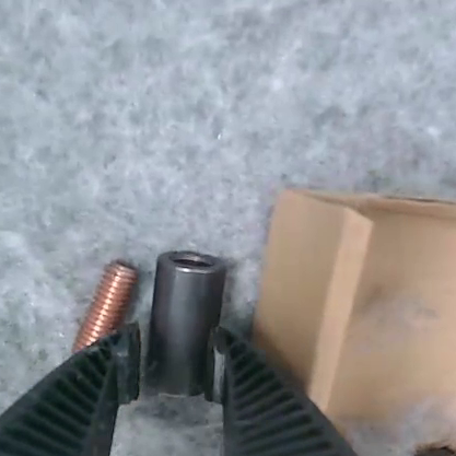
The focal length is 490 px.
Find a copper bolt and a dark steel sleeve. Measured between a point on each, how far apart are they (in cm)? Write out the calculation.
Copper bolt: pixel (103, 306), depth ≈ 12.6 cm
Dark steel sleeve: pixel (184, 323), depth ≈ 12.3 cm
Gap across the image ≈ 2.1 cm
Depth gap = 12.6 - 12.3 = 0.3 cm
Distance = √(gap across the image² + depth gap²) = √(2.1² + 0.3²) = 2.1 cm
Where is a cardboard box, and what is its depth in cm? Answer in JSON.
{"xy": [310, 295], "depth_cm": 11.0}
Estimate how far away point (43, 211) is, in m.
0.13
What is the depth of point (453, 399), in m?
0.16
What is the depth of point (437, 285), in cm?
15.1
